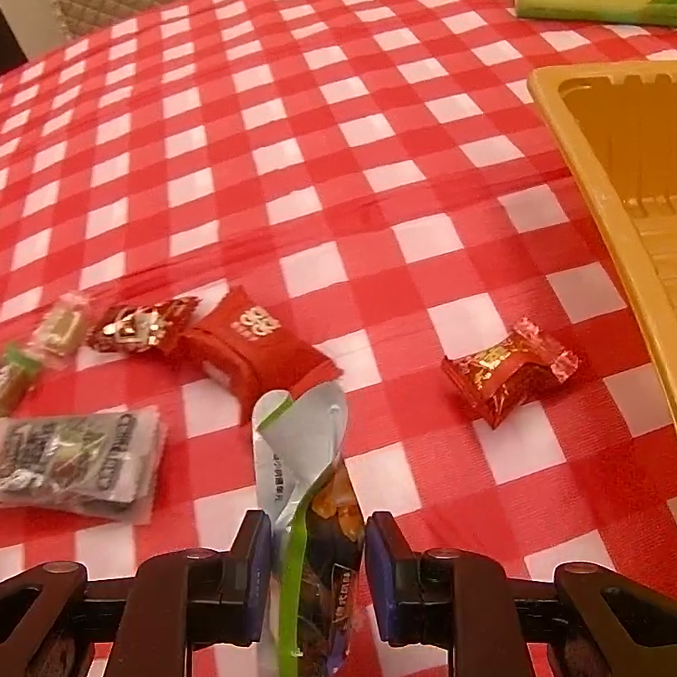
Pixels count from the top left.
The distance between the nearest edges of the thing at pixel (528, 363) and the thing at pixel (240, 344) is 4.4 cm.
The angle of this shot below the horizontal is 51°.
